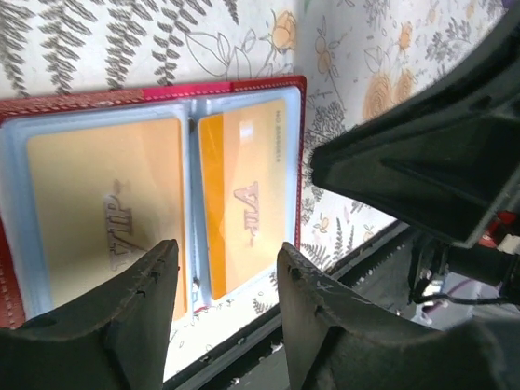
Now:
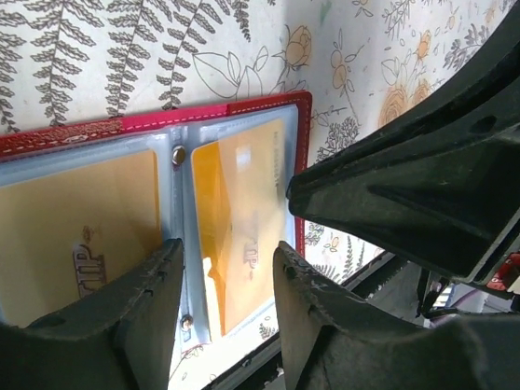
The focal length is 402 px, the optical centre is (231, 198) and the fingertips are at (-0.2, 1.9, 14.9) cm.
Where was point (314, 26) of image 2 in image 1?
[298, 13]
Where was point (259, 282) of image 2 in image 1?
[259, 250]
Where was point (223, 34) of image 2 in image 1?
[213, 17]
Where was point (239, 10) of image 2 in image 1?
out of view
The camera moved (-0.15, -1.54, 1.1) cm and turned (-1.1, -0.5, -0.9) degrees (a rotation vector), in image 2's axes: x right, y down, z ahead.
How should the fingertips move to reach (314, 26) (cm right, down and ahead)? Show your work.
Same point in image 1: (298, 13)
Lens distortion: small
With the camera's turn undone = (298, 13) rotated by (1.1, 0.5, 0.9) degrees = (305, 4)
Parallax in y = 4 − 26 = -22 px
Pixels from centre = 4 − 198 = -194 px
Depth = (focal length × move down − pixels from centre × move ahead) / parallax = (402 × (-1.54) − (-194) × 1.1) / (-22) = (-619.08 − (-213.4)) / (-22) = -405.68 / (-22) = 18.4 cm
Right of the camera = (x − centre x) × depth / focal length = (314 − 231) × 18.4 / 402 = 3.8 cm
Down from the camera = (y − centre y) × depth / focal length = (26 − 198) × 18.4 / 402 = -7.9 cm
From the fingertips = (right, down, depth) − fingertips = (3.8, -7.9, 18.4) − (-0.2, 1.9, 14.9) = (4.0, -9.8, 3.5) cm
If I closed now, would that point be between the fingertips? no
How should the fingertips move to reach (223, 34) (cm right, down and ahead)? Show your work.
Same point in image 1: (213, 17)
Lens distortion: small
With the camera's turn undone = (213, 17) rotated by (1.1, 0.5, 0.9) degrees = (219, 7)
Parallax in y = 7 − 34 = -27 px
Pixels from centre = 7 − 198 = -191 px
Depth = (focal length × move down − pixels from centre × move ahead) / parallax = (402 × (-1.54) − (-191) × 1.1) / (-27) = (-619.08 − (-210.1)) / (-27) = -408.98 / (-27) = 15.1 cm
Right of the camera = (x − centre x) × depth / focal length = (223 − 231) × 15.1 / 402 = -0.3 cm
Down from the camera = (y − centre y) × depth / focal length = (34 − 198) × 15.1 / 402 = -6.2 cm
From the fingertips = (right, down, depth) − fingertips = (-0.3, -6.2, 15.1) − (-0.2, 1.9, 14.9) = (-0.1, -8.1, 0.2) cm
If I closed now, would that point be between the fingertips? no
